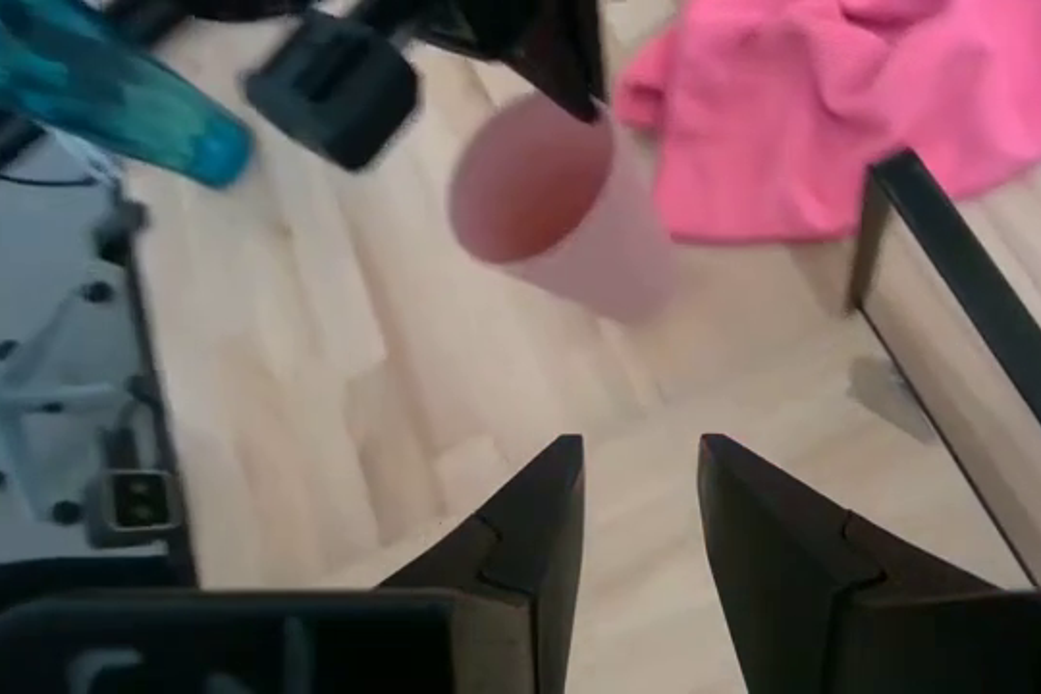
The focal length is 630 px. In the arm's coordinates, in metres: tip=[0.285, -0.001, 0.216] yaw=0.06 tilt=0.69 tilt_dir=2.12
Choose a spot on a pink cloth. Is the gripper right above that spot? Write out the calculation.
Pink cloth: at (785, 87)
Going straight down, the gripper lands at: (773, 490)
Gap right in the picture ≈ 0.021 m
Gap up in the picture ≈ 0.220 m
Picture right, in the arm's axes = (cos(yaw), sin(yaw)) = (cos(0.06), sin(0.06)) = (0.998, 0.060)
Picture up, in the arm's axes = (-sin(yaw), cos(yaw)) = (-0.060, 0.998)
Move = gap right × picture right + gap up × picture up = 0.021 × (0.998, 0.060) + 0.220 × (-0.060, 0.998) = (0.008, 0.221) m
New position = tip + move = (0.285, -0.001) + (0.008, 0.221) = (0.293, 0.220) m
Length of the move = √(0.008² + 0.221²) = 0.221 m
Lined up (within 0.02 m)? 0.221 ≥ 0.02, so no
